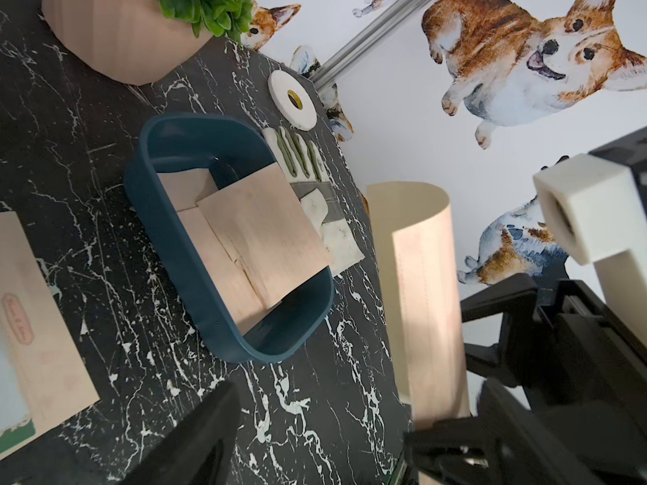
Find the left/right offset of the storage box seen at column 159, row 221 relative to the tips of the gripper. Measure in mm. Format: JSON Positive means left.
Answer: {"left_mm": 170}
Along the line the hand is pointing, how far ahead of the fingertips does the storage box seen at column 159, row 221 lie (mm)? Format: JSON
Answer: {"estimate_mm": 169}
